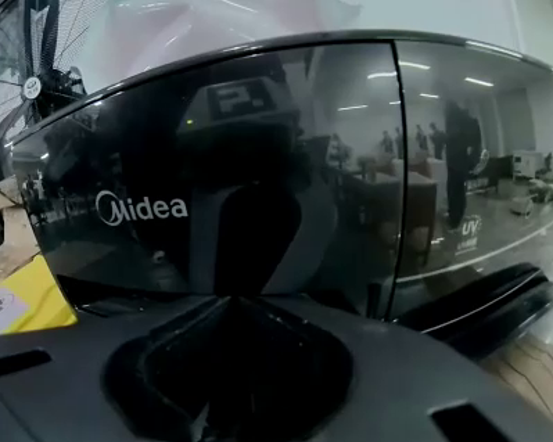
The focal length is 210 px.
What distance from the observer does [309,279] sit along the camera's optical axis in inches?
4.22

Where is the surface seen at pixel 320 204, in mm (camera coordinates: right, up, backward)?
(20, 7, -97)

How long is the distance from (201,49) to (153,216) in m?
0.10

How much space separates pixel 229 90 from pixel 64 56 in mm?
782

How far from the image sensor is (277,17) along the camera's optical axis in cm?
8.9

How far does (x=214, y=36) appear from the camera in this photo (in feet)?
0.28

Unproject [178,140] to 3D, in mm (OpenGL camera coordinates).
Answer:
(-44, 36, -84)

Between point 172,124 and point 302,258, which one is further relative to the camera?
point 302,258

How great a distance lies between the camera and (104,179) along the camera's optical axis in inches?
3.39

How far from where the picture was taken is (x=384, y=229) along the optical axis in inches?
4.01

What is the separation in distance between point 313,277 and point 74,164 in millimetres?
147

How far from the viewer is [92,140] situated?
0.258ft

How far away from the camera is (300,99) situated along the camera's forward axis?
0.08 m

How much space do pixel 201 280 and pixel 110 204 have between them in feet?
0.21

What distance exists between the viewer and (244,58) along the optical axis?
7.2 centimetres

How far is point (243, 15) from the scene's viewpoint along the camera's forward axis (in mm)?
83

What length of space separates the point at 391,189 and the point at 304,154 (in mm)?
45

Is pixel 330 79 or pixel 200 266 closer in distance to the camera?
pixel 330 79

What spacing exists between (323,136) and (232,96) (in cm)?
4.3

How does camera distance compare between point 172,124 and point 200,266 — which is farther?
point 200,266

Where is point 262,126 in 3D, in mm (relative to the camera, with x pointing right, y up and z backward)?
(-5, 40, -84)
